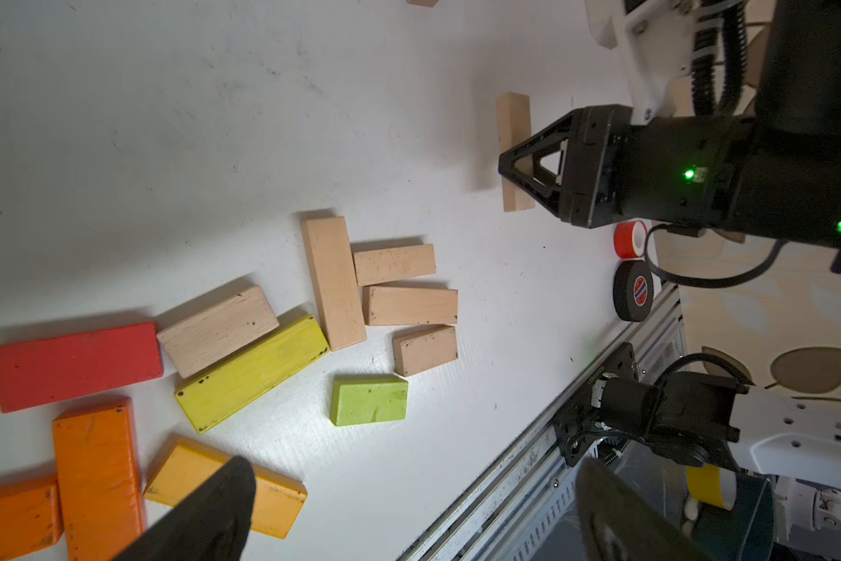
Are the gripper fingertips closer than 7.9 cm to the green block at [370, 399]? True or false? False.
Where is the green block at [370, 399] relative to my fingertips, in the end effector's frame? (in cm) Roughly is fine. Measured from the fingertips in the gripper's own frame, the green block at [370, 399] lies 3 cm left, 9 cm down and 13 cm forward.
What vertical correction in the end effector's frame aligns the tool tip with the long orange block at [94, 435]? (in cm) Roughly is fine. Go 5 cm down.
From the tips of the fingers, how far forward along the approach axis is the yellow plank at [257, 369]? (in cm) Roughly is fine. 10 cm in the pointing direction.
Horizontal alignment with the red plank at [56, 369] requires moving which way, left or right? Left, as far as I can tell.
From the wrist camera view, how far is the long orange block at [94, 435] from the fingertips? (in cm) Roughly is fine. Approximately 18 cm.
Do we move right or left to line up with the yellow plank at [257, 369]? Left, as far as I can tell.
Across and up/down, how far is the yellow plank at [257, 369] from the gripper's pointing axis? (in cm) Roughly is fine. It's 10 cm left and 5 cm down in the gripper's frame.
